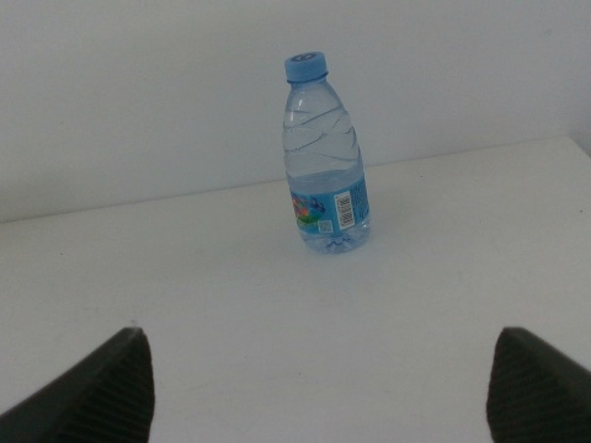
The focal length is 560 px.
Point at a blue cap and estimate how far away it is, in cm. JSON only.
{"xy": [307, 67], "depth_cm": 42.7}
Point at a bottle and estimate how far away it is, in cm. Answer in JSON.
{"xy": [323, 159], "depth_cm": 45.1}
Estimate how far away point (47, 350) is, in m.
0.44
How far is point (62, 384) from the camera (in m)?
0.09
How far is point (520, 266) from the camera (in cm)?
42.1
